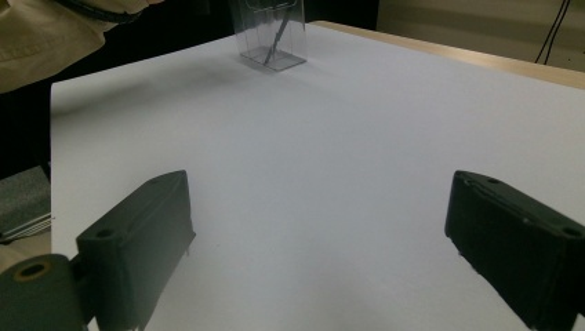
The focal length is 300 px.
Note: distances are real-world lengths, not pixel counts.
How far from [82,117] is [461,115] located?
46.7 centimetres

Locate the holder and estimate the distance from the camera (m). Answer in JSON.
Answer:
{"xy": [271, 33], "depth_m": 0.423}

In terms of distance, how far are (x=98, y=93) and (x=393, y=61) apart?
17.74 inches

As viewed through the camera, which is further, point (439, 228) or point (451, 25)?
point (451, 25)

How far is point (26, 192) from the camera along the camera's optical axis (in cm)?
135.7

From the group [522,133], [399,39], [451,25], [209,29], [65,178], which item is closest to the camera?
[522,133]

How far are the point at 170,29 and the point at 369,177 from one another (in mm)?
953

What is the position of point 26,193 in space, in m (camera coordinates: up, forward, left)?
(-0.127, 1.351, 1.203)

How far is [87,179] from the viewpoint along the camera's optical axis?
0.289m

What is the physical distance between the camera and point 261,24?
42.6 centimetres

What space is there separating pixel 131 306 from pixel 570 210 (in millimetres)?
261

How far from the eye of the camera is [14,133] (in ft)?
3.813

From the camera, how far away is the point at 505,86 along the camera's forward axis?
0.341 metres

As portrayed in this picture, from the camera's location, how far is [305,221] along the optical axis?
0.724 ft

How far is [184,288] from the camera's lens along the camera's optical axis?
18.8cm

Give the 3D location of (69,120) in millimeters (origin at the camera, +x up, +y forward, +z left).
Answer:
(61, 397, 296)

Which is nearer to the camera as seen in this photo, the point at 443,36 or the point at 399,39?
the point at 399,39

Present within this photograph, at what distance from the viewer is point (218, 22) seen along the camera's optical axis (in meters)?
1.005
